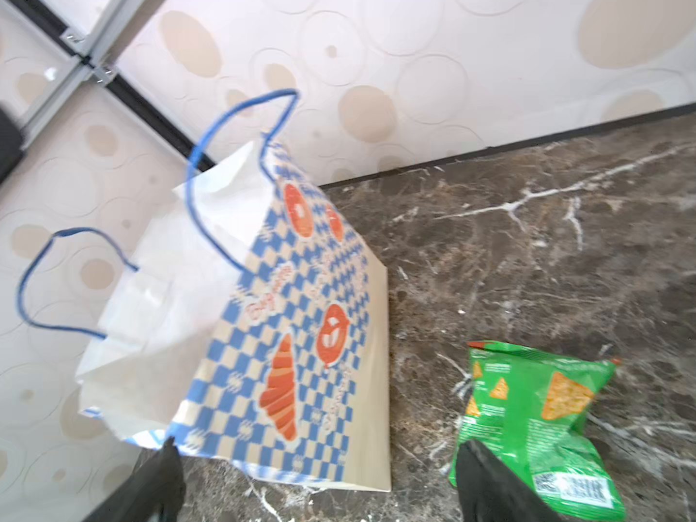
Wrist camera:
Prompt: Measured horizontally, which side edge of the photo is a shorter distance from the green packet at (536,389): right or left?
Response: right

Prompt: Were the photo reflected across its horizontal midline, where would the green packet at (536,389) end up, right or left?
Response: right

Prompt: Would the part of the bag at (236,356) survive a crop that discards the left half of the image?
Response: no

